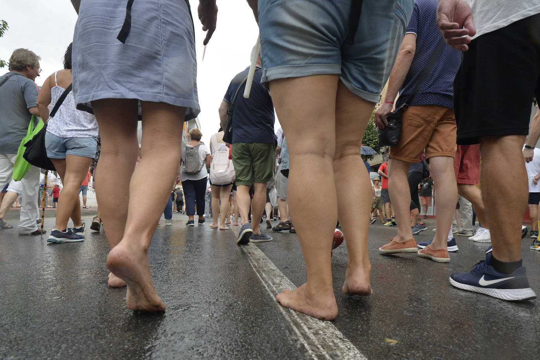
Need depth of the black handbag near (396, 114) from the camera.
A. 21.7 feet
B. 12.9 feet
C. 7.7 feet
C
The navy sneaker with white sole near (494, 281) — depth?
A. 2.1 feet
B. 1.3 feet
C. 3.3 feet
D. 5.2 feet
D
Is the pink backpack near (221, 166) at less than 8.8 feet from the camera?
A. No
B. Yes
A
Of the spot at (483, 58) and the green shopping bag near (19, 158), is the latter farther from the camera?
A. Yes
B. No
A
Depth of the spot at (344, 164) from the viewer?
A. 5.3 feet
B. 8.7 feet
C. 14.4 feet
A
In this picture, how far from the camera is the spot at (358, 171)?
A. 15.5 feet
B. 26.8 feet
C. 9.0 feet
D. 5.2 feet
D
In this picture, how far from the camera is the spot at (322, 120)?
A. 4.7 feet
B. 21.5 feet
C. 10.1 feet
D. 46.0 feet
A
